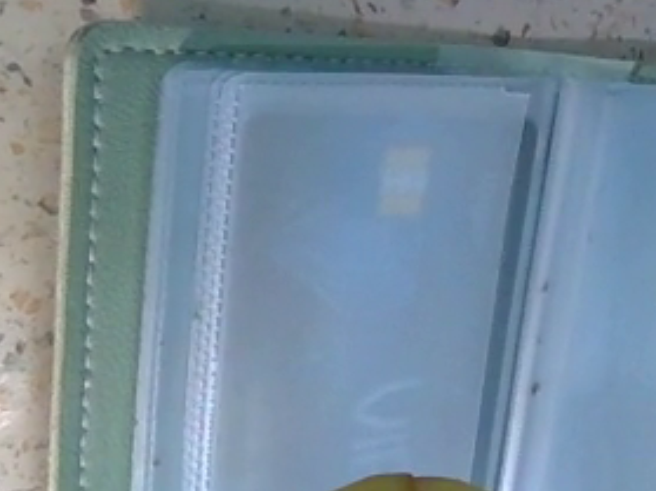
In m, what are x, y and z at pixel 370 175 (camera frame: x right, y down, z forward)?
(0.006, -0.010, 0.134)

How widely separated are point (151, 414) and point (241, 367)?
0.01 metres

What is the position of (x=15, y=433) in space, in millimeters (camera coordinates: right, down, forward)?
(-42, 26, 130)

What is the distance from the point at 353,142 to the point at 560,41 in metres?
0.05

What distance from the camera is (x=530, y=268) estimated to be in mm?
157

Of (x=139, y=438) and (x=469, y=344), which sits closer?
(x=139, y=438)

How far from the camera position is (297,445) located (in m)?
0.14

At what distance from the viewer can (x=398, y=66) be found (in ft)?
0.44

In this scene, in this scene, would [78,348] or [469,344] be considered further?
[469,344]

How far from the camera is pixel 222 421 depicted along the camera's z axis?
0.440ft

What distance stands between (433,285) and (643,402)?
67 millimetres

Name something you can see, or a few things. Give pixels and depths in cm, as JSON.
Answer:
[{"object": "card holder", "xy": [97, 339], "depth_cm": 12.3}]

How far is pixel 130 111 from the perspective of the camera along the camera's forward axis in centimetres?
11.6

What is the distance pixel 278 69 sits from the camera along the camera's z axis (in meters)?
0.12

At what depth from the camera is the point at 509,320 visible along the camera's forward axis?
15.8 cm

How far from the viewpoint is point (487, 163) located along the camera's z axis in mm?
144

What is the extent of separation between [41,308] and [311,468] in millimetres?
48

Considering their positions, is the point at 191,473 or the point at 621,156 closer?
the point at 191,473
